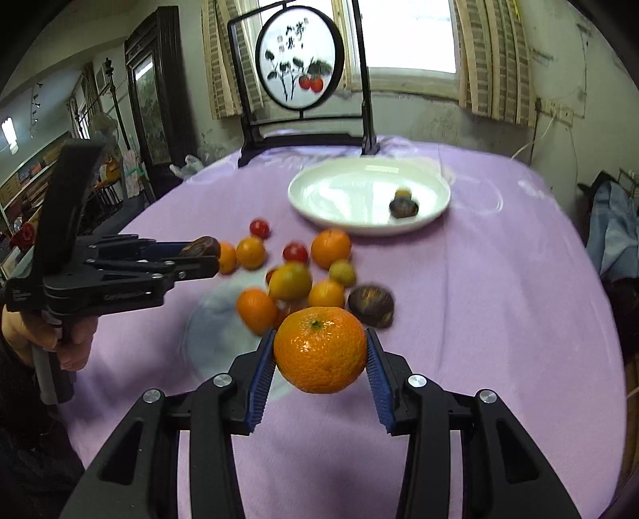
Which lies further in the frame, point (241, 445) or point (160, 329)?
point (160, 329)

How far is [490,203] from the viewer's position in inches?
13.04

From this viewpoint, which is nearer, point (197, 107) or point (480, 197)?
point (480, 197)

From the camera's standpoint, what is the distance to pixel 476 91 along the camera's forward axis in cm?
55.5

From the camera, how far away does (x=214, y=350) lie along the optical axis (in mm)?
215

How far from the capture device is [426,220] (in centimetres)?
27.9

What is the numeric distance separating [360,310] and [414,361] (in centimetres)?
6.4

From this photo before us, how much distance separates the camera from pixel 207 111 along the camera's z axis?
1.270 metres

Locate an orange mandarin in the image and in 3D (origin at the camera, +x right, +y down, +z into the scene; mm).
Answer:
(319, 349), at (0, 31, 96)

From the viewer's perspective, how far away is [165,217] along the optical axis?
44.2 cm

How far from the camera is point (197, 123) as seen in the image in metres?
1.353

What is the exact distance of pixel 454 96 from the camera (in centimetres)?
74.3

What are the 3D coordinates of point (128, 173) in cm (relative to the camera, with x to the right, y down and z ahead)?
(-153.0, -79.0, 139.7)

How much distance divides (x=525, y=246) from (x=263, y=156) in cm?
66.2

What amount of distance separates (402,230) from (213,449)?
0.948 ft

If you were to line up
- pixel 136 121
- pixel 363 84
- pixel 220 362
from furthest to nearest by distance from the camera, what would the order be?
pixel 136 121, pixel 363 84, pixel 220 362

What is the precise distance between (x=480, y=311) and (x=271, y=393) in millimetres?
209

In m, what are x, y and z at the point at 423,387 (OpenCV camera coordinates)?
(0.033, 0.037, 0.069)
